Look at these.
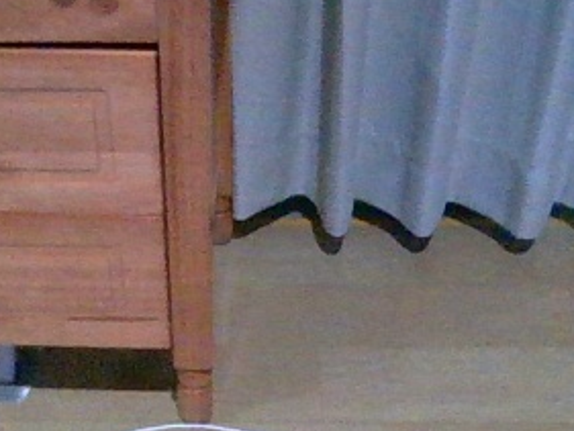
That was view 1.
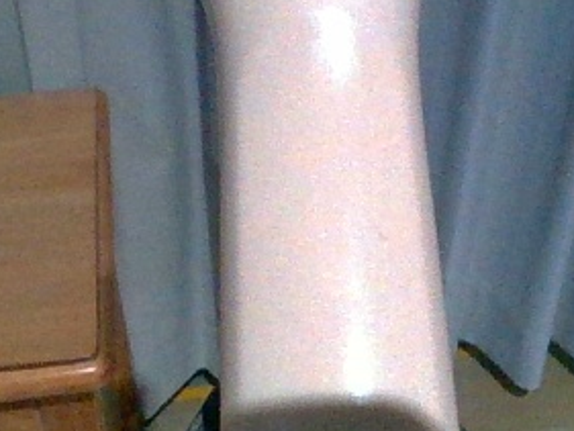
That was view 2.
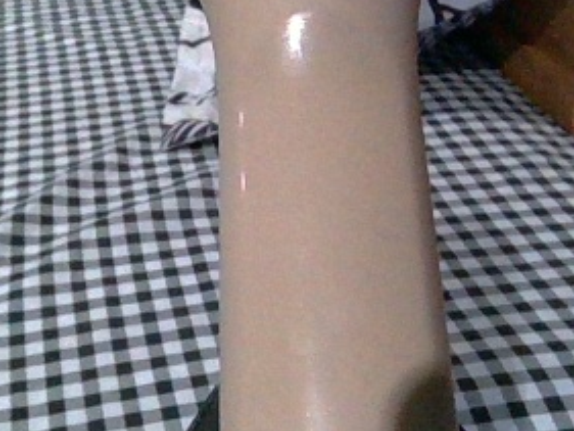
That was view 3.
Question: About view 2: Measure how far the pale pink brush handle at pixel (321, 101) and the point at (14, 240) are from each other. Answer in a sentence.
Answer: A string stretched from the pale pink brush handle at pixel (321, 101) to the point at (14, 240) would measure 57.1 cm.

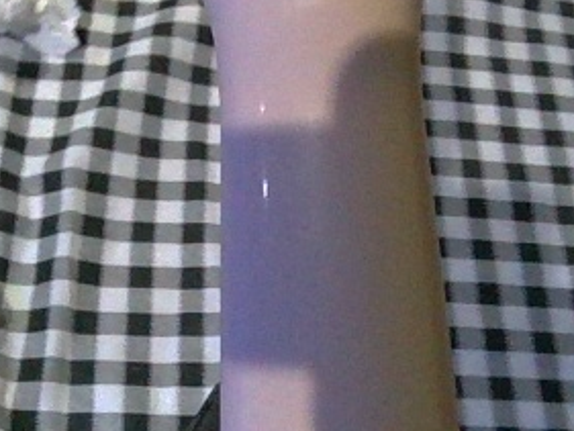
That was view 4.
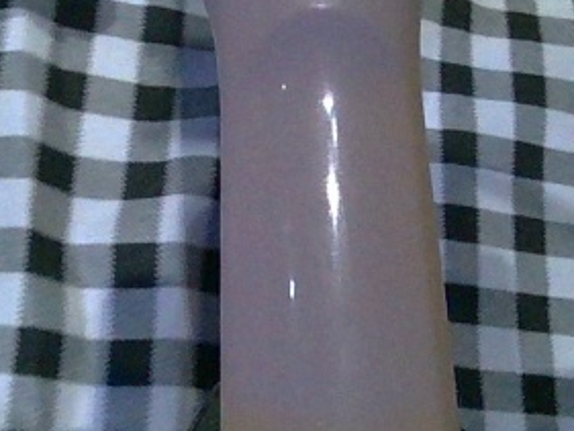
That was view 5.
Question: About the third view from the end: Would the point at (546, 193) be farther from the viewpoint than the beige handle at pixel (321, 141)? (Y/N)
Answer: Y

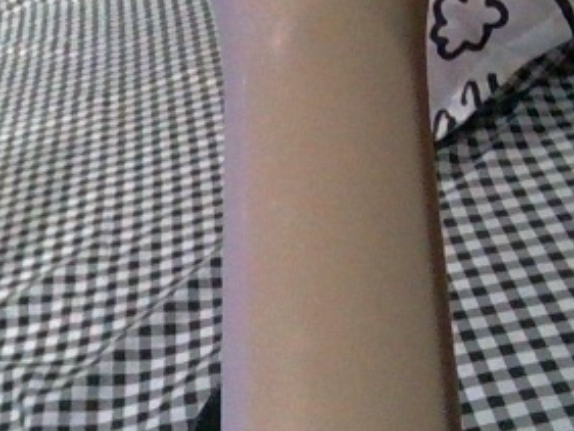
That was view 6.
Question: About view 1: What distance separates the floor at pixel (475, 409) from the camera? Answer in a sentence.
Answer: The camera depth at the floor at pixel (475, 409) is 89.4 cm.

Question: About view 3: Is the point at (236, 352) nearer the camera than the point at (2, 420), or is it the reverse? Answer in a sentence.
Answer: Between the point at (236, 352) and the point at (2, 420), the one more in the foreground is the point at (236, 352).

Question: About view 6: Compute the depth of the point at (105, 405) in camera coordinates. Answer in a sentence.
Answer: From the lens, the point at (105, 405) is about 63.2 cm away.

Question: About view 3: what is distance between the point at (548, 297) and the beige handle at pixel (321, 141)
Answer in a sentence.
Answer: A straight line from the point at (548, 297) to the beige handle at pixel (321, 141) would be 48.6 cm long.

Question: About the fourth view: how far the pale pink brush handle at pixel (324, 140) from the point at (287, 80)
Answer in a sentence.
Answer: A straight line from the pale pink brush handle at pixel (324, 140) to the point at (287, 80) would be 0.8 cm long.

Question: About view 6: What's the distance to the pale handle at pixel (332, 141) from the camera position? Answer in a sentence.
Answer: The estimated depth of the pale handle at pixel (332, 141) from the camera is 8.7 cm.

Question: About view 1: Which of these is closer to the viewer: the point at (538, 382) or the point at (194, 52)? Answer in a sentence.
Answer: Looking at the point at (538, 382) and the point at (194, 52), what sits nearer the lens is the point at (194, 52).

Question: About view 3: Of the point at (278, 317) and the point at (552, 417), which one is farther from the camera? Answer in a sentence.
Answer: Comparing how far the point at (552, 417) and the point at (278, 317) are from the camera, the farther is the point at (552, 417).

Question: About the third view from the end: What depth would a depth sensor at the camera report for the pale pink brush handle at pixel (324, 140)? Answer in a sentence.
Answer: From the lens, the pale pink brush handle at pixel (324, 140) is about 8.2 cm away.

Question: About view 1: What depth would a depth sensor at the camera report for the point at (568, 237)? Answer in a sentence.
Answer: Looking through the camera, the point at (568, 237) is about 119.8 cm away.

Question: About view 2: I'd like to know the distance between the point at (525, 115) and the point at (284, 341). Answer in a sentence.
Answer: The point at (284, 341) lies at a distance from the point at (525, 115) of about 90.2 cm.

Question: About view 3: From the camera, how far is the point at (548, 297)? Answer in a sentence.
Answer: In camera coordinates, the point at (548, 297) has a depth of 53.7 cm.

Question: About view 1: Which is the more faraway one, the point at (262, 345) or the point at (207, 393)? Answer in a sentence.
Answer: Looking at the point at (262, 345) and the point at (207, 393), the one further back is the point at (262, 345).

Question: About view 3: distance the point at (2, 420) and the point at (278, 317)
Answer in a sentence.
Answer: The segment joining the point at (2, 420) and the point at (278, 317) has a length of 42.6 cm.

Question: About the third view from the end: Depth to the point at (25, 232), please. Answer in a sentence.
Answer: The camera sees the point at (25, 232) at a depth of 32.7 cm.

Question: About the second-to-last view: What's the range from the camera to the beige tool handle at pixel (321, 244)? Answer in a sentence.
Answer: The beige tool handle at pixel (321, 244) is at a depth of 8.2 cm.

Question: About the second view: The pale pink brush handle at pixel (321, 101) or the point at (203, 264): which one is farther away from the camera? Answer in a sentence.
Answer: Given the pale pink brush handle at pixel (321, 101) and the point at (203, 264), the farther one from the lens is the point at (203, 264).

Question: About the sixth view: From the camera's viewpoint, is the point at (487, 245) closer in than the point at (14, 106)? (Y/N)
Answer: Y

